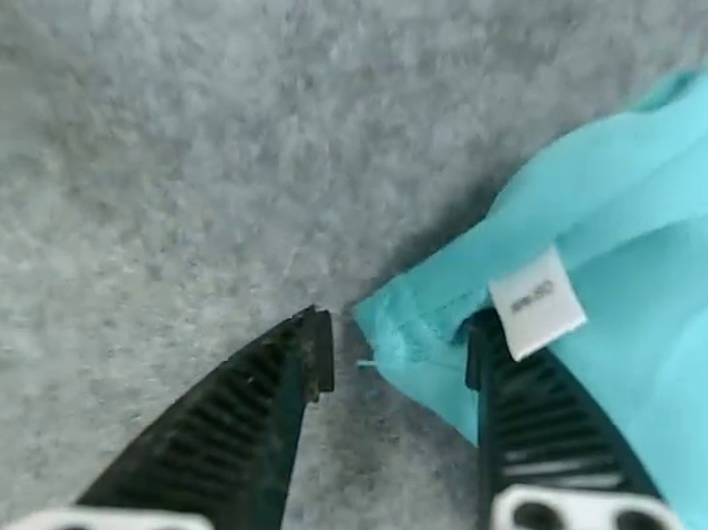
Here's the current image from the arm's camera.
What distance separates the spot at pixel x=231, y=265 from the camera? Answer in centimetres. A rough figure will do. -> 13 centimetres
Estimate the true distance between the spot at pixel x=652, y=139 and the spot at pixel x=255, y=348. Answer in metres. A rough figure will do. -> 0.08 metres
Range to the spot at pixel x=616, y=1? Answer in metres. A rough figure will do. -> 0.12 metres
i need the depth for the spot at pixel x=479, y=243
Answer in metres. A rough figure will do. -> 0.11 metres
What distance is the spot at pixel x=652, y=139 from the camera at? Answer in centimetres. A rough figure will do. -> 10 centimetres
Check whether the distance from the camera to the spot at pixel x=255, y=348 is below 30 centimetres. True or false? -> true
